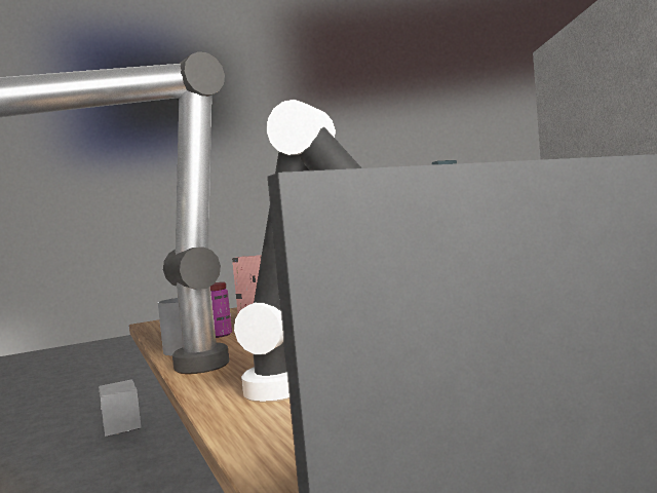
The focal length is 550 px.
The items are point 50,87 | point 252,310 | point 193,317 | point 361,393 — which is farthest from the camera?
point 193,317

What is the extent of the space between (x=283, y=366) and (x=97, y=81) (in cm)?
57.3

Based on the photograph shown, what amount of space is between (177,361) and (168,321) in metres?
0.17

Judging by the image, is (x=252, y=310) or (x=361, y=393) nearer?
(x=361, y=393)

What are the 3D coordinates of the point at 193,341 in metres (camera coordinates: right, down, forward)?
(-0.250, 0.176, 1.022)

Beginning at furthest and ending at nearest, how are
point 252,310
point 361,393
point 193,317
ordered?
point 193,317
point 252,310
point 361,393

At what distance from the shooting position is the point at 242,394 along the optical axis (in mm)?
853

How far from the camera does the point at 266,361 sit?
2.685 feet

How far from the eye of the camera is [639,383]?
0.44 metres

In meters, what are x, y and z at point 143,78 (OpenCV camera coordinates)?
(-0.327, -0.296, 0.977)

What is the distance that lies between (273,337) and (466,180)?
498 millimetres

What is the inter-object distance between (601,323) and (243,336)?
524 mm

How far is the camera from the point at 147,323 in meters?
1.64

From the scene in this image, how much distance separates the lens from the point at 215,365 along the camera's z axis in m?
1.01

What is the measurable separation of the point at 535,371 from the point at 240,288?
3.379 feet

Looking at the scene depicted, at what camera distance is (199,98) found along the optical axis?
3.372ft

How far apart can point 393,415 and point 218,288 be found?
1.01 meters

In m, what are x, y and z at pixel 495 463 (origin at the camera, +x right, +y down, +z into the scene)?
(0.117, 0.152, 0.377)

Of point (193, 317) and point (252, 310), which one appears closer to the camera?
point (252, 310)

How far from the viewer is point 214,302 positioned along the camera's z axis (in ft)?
4.29

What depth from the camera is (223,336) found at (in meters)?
1.32

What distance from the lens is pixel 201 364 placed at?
100.4cm
